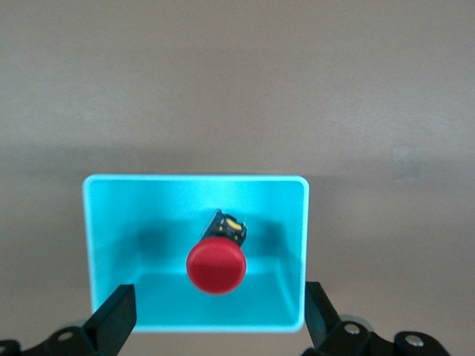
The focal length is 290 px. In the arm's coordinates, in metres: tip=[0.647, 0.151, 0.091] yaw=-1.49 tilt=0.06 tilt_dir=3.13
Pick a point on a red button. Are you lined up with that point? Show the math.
Red button: pixel (217, 259)
Spot straight below the gripper: (224, 272)
Gap right in the picture ≈ -0.004 m
Gap up in the picture ≈ 0.008 m
Picture right, in the arm's axes = (cos(yaw), sin(yaw)) = (cos(-1.49), sin(-1.49)) = (0.081, -0.997)
Picture up, in the arm's axes = (-sin(yaw), cos(yaw)) = (0.997, 0.081)
Move = gap right × picture right + gap up × picture up = -0.004 × (0.081, -0.997) + 0.008 × (0.997, 0.081) = (0.008, 0.005) m
New position = tip + move = (0.647, 0.151) + (0.008, 0.005) = (0.655, 0.156) m
Length of the move = √(0.008² + 0.005²) = 0.009 m
Lined up (within 0.02 m)? 0.009 < 0.02, so yes
